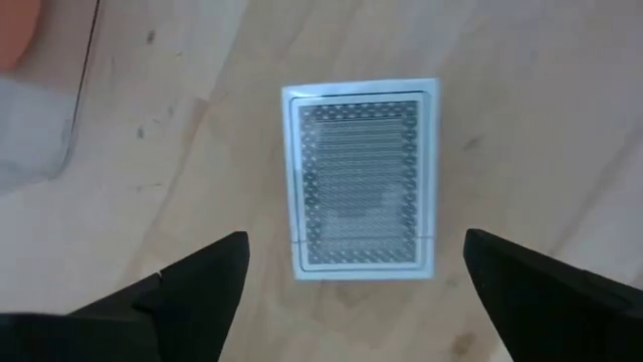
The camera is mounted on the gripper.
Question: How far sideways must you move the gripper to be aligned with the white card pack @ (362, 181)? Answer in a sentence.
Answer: Relative to the jaws, the side-to-side position of the white card pack @ (362, 181) is 0.7 cm to the right.

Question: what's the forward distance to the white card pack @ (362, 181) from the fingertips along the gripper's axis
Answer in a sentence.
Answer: Moving straight along its axis, the tool tip reaches the level of the white card pack @ (362, 181) after 4.4 cm.

